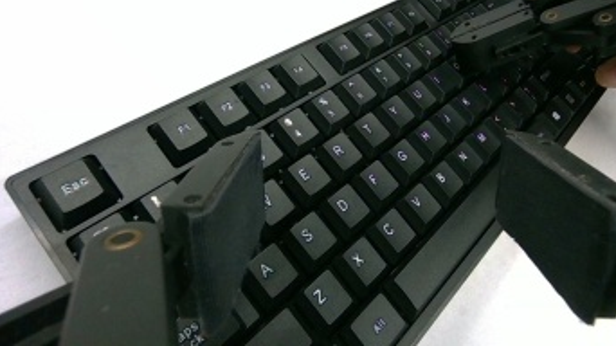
Tell me how wide the letter keys is.
=> 0.6 inches
